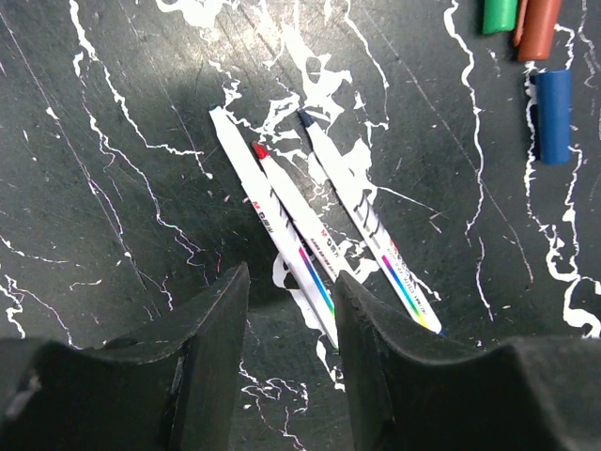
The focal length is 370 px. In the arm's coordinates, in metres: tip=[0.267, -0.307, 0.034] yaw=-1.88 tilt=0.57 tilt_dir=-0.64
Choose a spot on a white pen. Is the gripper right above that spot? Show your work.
White pen: pixel (353, 199)
Spot straight below the gripper: (283, 259)
Offset right in the picture ≈ 0.029 m
Offset up in the picture ≈ 0.027 m
Picture right, in the arm's axes = (cos(yaw), sin(yaw)) = (cos(-1.88), sin(-1.88)) = (-0.304, -0.953)
Picture up, in the arm's axes = (-sin(yaw), cos(yaw)) = (0.953, -0.304)
Move = offset right * picture right + offset up * picture up = 0.029 * (-0.304, -0.953) + 0.027 * (0.953, -0.304) = (0.017, -0.036) m
Target = tip + move = (0.267, -0.307) + (0.017, -0.036) = (0.284, -0.343) m
Distance to move = sqrt(0.017^2 + (-0.036)^2) = 0.040 m
Lined up (within 0.02 m)? 0.040 >= 0.02, so no
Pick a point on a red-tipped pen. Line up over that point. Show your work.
Red-tipped pen: pixel (261, 152)
Spot straight below the gripper: (283, 259)
Offset right in the picture ≈ -0.009 m
Offset up in the picture ≈ 0.047 m
Picture right, in the arm's axes = (cos(yaw), sin(yaw)) = (cos(-1.88), sin(-1.88)) = (-0.304, -0.953)
Picture up, in the arm's axes = (-sin(yaw), cos(yaw)) = (0.953, -0.304)
Move = offset right * picture right + offset up * picture up = -0.009 * (-0.304, -0.953) + 0.047 * (0.953, -0.304) = (0.048, -0.006) m
Target = tip + move = (0.267, -0.307) + (0.048, -0.006) = (0.315, -0.313) m
Distance to move = sqrt(0.048^2 + (-0.006)^2) = 0.048 m
Lined up before moving (within 0.02 m)? 0.048 >= 0.02, so no
